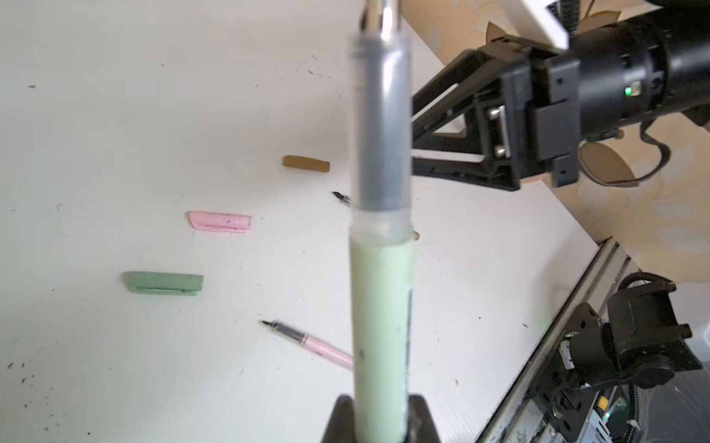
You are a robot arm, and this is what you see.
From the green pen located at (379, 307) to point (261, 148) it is 41.1 cm.
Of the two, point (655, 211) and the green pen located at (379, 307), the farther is point (655, 211).
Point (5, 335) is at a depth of 28.0 cm.
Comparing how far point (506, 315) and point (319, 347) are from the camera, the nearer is point (319, 347).
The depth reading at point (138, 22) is 47.1 cm.
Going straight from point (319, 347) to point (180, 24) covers 43.9 cm.
